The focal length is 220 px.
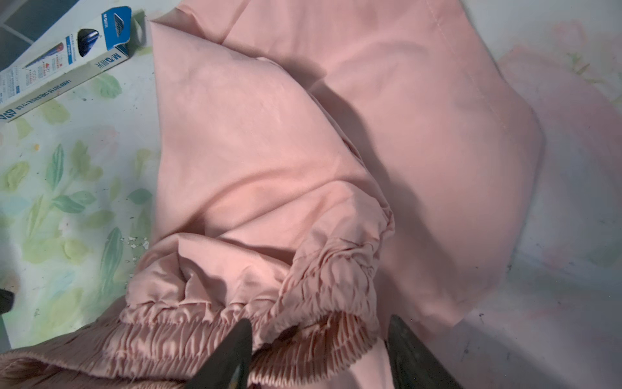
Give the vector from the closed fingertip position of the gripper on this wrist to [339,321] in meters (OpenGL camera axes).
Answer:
(0.014, -0.014, -0.032)

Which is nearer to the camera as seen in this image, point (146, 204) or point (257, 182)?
point (257, 182)

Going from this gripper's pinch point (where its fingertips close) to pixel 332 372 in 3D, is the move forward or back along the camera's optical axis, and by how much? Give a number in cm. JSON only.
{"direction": "forward", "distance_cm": 2.4}

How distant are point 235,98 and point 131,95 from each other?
0.561ft

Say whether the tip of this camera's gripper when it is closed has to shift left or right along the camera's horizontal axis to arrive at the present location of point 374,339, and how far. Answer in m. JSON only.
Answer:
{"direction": "right", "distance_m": 0.032}

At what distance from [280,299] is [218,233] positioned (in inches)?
3.19

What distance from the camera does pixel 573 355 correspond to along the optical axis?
0.147 meters

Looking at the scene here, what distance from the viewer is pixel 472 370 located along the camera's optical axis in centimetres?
15.5

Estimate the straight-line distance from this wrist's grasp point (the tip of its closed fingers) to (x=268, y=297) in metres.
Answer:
0.073

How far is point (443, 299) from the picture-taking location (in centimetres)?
16.4

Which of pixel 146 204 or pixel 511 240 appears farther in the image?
pixel 146 204

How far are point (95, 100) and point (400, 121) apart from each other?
329 mm

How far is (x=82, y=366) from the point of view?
0.475ft

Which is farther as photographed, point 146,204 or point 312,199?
point 146,204

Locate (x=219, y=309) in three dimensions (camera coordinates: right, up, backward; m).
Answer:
(-0.072, -0.075, -0.165)

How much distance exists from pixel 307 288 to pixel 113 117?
27.8 centimetres

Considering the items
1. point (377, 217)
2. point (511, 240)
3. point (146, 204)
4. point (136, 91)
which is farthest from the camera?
point (136, 91)

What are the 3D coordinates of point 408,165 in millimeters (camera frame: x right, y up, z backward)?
(76, 28, -180)

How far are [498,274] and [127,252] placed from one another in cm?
32.3

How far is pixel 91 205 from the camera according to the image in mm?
230

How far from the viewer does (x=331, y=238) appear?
134 millimetres

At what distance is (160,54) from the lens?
159 millimetres

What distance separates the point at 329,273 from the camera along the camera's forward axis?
0.404 ft

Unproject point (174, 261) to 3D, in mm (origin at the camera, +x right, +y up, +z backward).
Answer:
(-113, -45, -175)

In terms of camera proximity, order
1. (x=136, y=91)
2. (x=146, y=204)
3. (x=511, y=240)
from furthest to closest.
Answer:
(x=136, y=91) > (x=146, y=204) > (x=511, y=240)

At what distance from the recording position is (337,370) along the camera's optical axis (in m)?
0.118

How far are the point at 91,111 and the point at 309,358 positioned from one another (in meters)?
0.328
